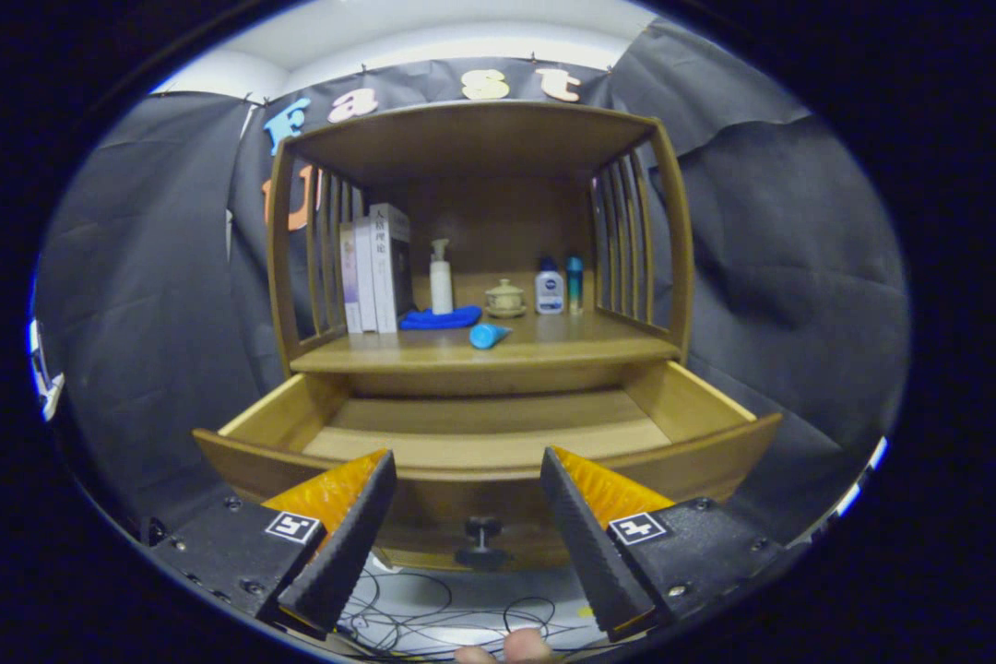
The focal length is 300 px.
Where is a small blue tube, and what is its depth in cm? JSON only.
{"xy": [487, 335], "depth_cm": 39.2}
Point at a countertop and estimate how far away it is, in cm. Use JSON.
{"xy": [577, 349], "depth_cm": 36.5}
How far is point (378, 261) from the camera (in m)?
0.502
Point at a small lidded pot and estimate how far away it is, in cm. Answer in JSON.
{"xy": [505, 298], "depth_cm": 58.4}
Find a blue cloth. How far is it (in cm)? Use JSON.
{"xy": [441, 319], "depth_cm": 54.3}
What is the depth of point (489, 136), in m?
0.389
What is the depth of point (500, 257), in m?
0.635
